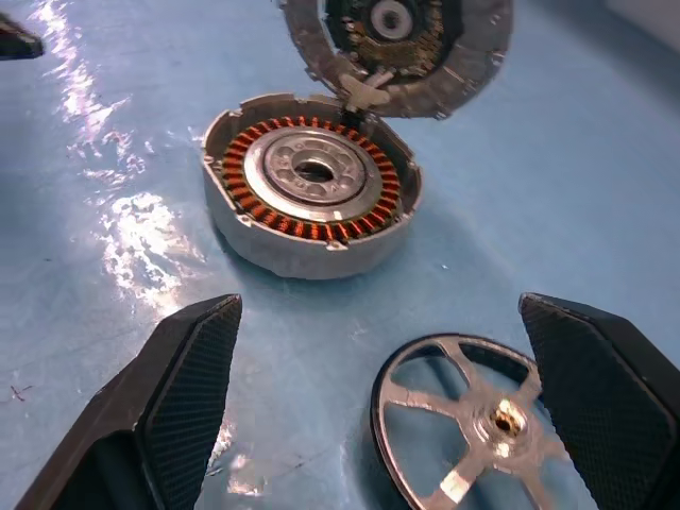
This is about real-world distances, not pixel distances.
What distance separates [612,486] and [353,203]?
0.433ft

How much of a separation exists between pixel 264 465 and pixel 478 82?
0.520 feet

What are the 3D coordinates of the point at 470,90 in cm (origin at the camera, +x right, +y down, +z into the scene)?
(5.3, -6.5, 16.4)

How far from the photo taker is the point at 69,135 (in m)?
0.213

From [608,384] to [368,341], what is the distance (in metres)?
0.109

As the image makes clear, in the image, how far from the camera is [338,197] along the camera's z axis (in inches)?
7.12

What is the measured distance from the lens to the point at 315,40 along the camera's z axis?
0.594 feet

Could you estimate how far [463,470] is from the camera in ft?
0.423

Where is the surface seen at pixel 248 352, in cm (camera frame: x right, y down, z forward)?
(-3.4, 3.7, 16.2)

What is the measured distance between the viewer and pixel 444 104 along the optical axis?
0.174 m

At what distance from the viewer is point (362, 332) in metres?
0.176

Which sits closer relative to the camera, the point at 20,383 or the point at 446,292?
the point at 20,383

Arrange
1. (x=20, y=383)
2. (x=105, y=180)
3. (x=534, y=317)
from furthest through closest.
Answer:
(x=105, y=180) > (x=20, y=383) > (x=534, y=317)

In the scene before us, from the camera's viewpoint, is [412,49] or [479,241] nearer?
[412,49]

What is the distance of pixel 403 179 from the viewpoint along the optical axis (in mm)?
200

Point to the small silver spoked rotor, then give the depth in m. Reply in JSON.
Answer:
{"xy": [468, 420], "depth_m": 0.140}

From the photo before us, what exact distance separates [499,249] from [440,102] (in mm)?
90

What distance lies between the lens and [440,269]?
0.674 ft
